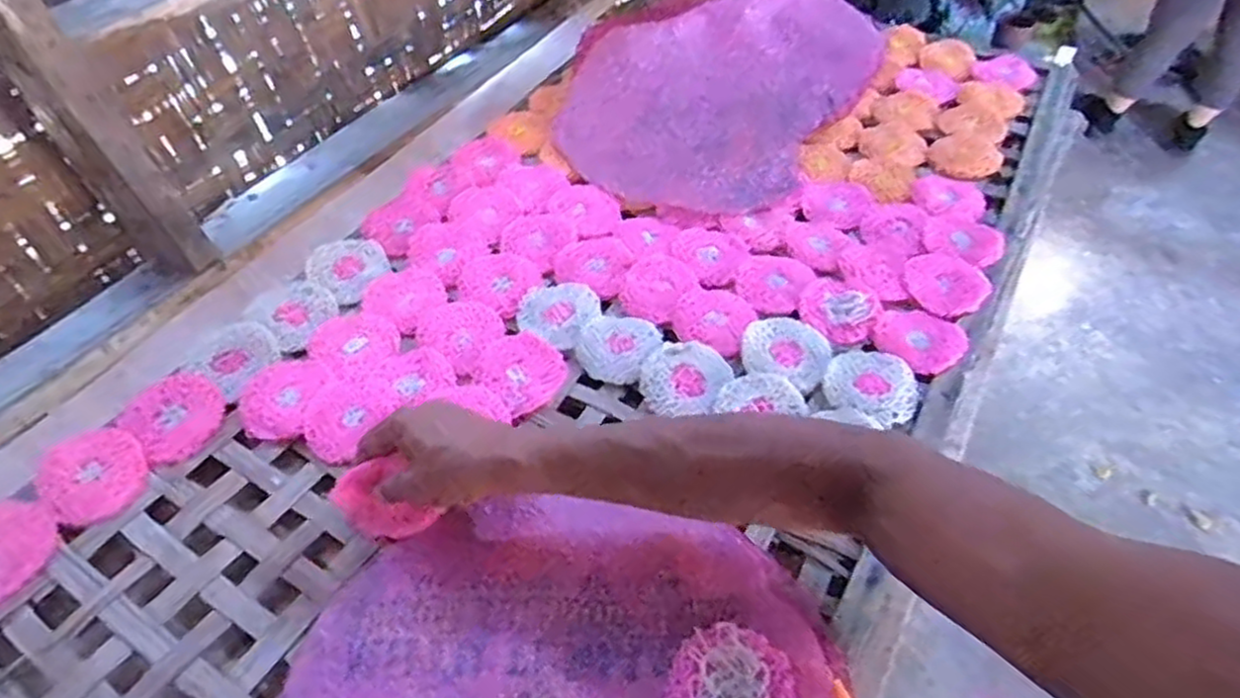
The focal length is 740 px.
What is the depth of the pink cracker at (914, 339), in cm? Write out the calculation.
Endpoints: (874, 325), (962, 358)
Physical span: about 8.3 cm
Apparent span = sqrt((962 - 874)^2 + (358 - 325)^2) = 94 px
Depth = focal length * physical span / apparent span = 740 * 8.3 / 94 = 65.3 cm
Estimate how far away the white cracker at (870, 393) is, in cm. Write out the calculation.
Endpoints: (821, 388), (918, 388)
Physical span: about 8.1 cm
Apparent span = 918 - 821 = 97 px
Depth = focal length * physical span / apparent span = 740 * 8.1 / 97 = 61.8 cm
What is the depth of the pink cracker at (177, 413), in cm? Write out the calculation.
Endpoints: (143, 450), (216, 385)
Physical span: about 8.0 cm
Apparent span = sqrt((216 - 143)^2 + (450 - 385)^2) = 98 px
Depth = focal length * physical span / apparent span = 740 * 8.0 / 98 = 60.4 cm
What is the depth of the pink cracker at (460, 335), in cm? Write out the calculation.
Endpoints: (426, 307), (483, 348)
Physical span: about 6.4 cm
Apparent span = sqrt((483 - 426)^2 + (348 - 307)^2) = 70 px
Depth = focal length * physical span / apparent span = 740 * 6.4 / 70 = 67.7 cm
